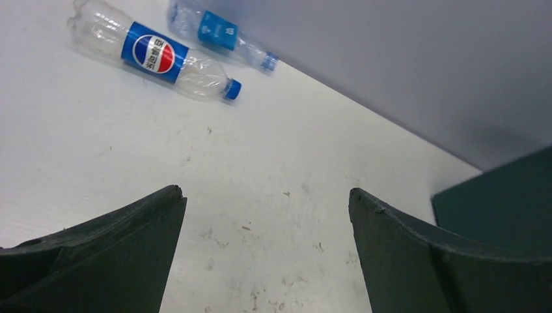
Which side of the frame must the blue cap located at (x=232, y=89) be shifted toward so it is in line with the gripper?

right

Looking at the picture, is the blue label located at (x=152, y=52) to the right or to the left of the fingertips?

left

